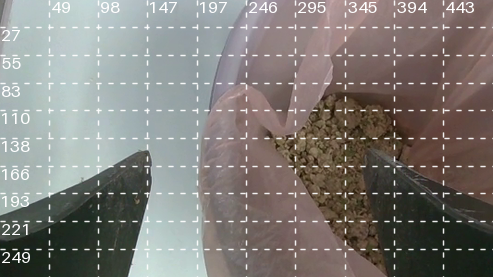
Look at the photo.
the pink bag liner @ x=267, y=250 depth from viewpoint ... 4.5 in.
